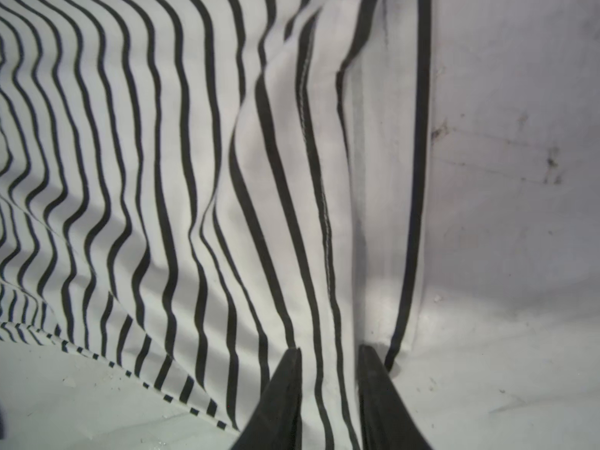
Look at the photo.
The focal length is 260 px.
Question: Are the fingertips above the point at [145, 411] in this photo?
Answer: yes

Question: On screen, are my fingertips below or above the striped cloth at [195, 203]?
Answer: below

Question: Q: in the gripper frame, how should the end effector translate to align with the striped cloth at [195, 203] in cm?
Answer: 7.5 to the left; 2.5 up

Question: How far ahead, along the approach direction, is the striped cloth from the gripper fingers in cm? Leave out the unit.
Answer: 7.6

